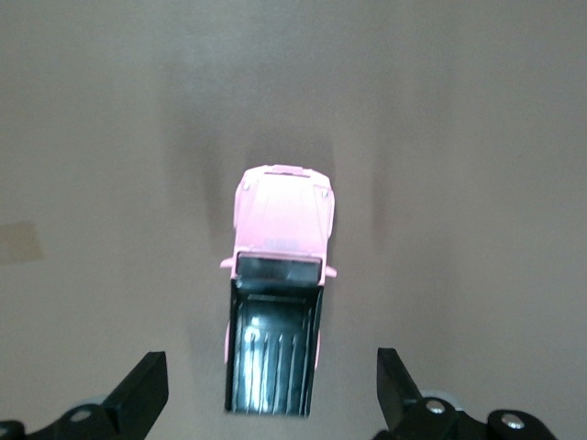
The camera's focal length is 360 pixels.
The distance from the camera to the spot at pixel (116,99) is 17.5 cm.
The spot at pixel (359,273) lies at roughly 19.5 cm from the camera.
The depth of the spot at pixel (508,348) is 20.5 cm.
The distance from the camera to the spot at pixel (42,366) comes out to 20.2 cm.
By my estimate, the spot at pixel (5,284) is 19.2 cm from the camera.
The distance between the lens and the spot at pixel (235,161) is 18.2 cm.
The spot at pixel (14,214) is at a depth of 18.5 cm.
